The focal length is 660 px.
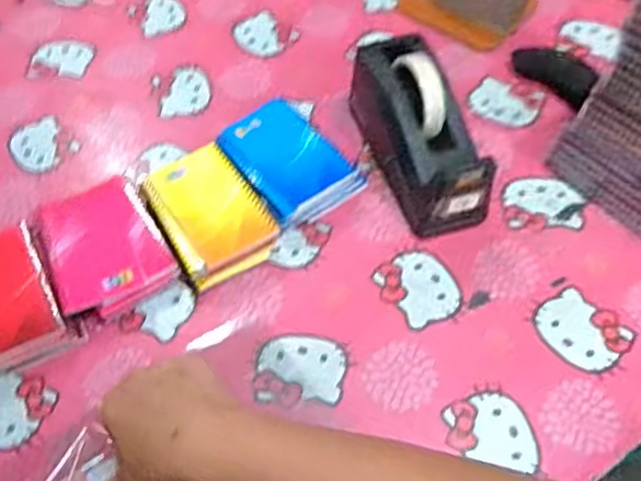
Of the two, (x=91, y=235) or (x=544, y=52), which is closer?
(x=91, y=235)

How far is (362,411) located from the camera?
1.960 feet

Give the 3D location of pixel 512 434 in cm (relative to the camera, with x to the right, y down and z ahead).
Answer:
(16.3, 16.9, 60.2)

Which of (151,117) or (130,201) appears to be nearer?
(130,201)

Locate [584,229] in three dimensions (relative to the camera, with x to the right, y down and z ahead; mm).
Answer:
(268, -11, 723)

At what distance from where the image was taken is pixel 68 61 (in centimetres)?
81.4

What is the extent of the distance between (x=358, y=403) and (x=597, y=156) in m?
0.36

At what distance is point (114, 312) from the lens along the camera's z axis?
61.3cm

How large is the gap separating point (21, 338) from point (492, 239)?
475 millimetres

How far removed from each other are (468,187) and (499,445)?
0.765ft

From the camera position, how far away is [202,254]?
0.65 metres

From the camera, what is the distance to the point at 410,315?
25.67 inches

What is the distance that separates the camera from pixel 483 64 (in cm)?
84.3

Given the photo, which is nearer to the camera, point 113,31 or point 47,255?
point 47,255

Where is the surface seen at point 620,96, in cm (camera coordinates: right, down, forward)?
(27.8, -13.6, 66.5)

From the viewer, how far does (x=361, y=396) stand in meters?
0.60

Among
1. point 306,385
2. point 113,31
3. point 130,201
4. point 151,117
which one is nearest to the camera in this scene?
point 306,385

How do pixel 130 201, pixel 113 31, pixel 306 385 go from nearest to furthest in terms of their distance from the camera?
pixel 306 385, pixel 130 201, pixel 113 31

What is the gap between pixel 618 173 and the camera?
71.0cm

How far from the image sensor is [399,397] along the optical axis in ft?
1.99

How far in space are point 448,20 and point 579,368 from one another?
1.562ft

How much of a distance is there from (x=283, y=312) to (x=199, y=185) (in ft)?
0.53

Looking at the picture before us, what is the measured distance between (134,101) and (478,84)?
418 millimetres
